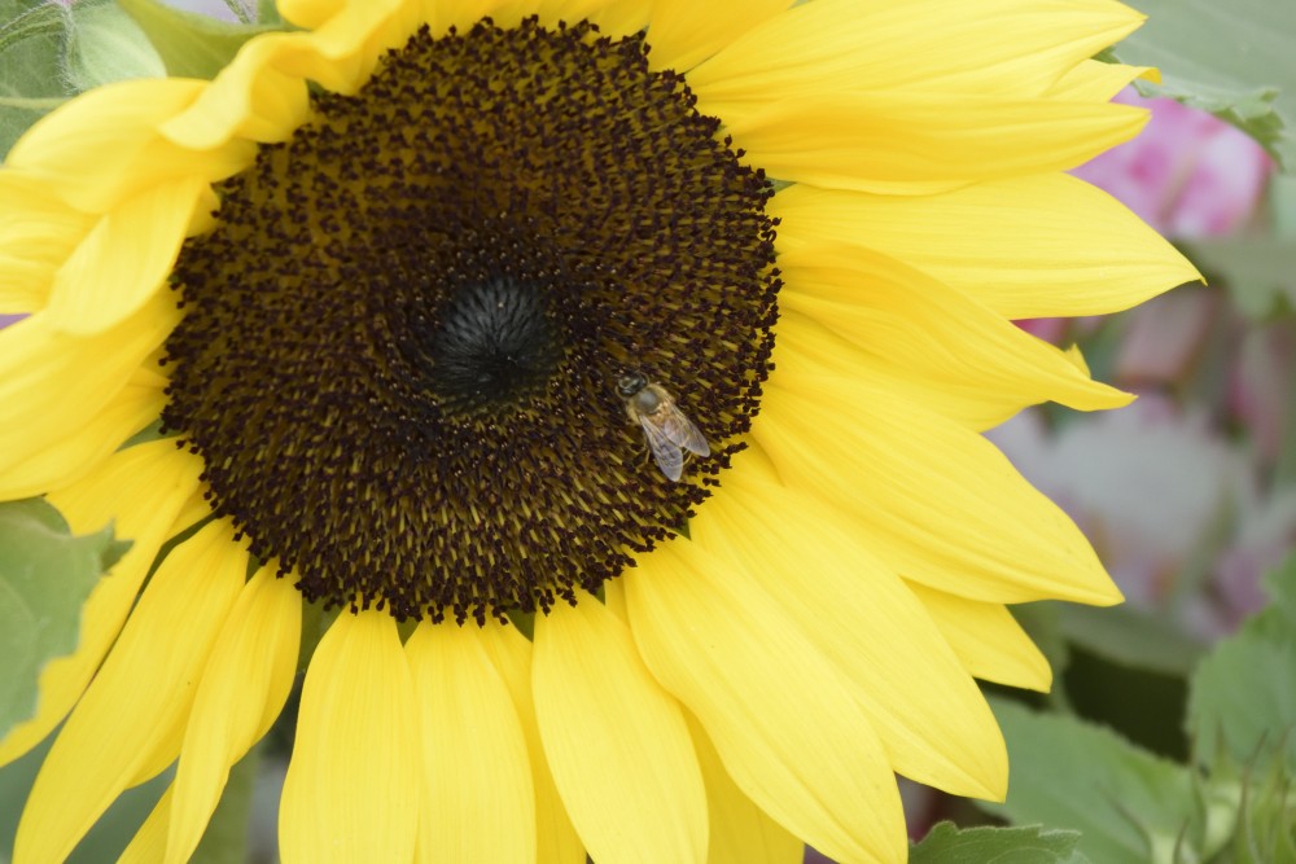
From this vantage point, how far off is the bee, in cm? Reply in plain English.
The bee lies at roughly 30.5cm from the camera.
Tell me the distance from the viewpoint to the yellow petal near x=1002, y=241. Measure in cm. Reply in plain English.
In this image, the depth of the yellow petal near x=1002, y=241 is roughly 29.6cm.
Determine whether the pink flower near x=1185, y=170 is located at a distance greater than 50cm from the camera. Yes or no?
No.
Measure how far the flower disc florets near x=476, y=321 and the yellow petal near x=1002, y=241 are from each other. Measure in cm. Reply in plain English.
The distance from the flower disc florets near x=476, y=321 to the yellow petal near x=1002, y=241 is 6.2cm.
